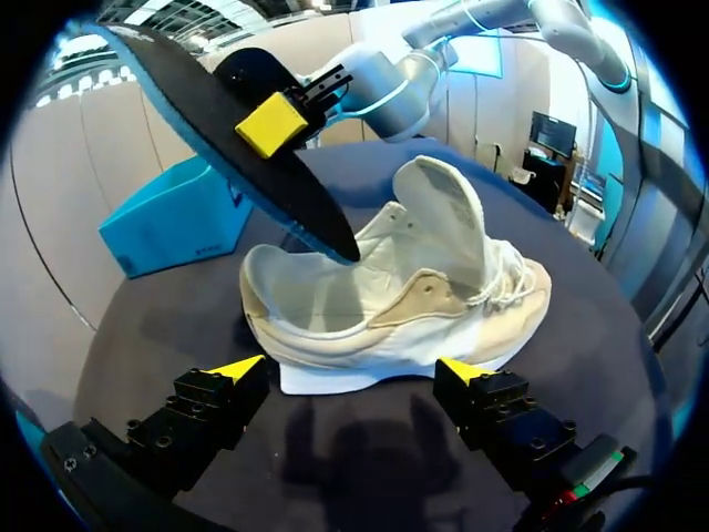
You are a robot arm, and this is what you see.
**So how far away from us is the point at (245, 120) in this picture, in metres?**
Roughly 0.078 metres from the viewpoint.

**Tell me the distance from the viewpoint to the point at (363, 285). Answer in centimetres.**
It's roughly 19.4 centimetres from the lens.

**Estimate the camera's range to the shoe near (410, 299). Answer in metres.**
It's roughly 0.125 metres from the lens.

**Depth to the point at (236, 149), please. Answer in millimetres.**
Roughly 73 millimetres.

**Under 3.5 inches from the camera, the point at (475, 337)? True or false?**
false

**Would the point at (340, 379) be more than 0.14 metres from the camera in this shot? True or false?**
true

